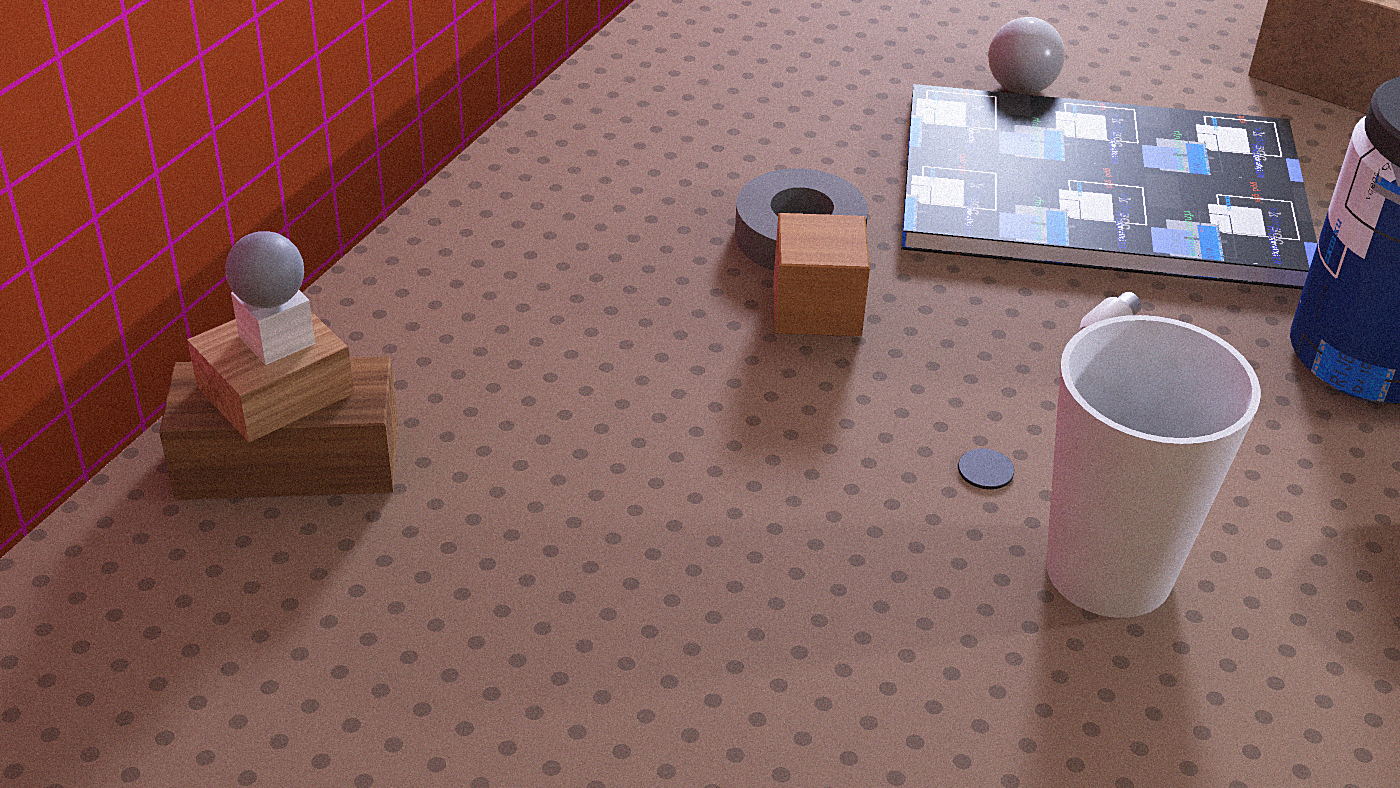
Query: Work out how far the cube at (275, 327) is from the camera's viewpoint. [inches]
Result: approx. 28 inches
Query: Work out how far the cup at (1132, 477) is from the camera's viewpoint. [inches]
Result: approx. 26 inches
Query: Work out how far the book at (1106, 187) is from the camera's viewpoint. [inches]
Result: approx. 37 inches
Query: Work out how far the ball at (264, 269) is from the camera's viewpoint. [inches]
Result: approx. 27 inches
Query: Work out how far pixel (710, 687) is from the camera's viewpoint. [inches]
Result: approx. 27 inches
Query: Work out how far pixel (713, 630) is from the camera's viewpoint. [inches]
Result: approx. 28 inches
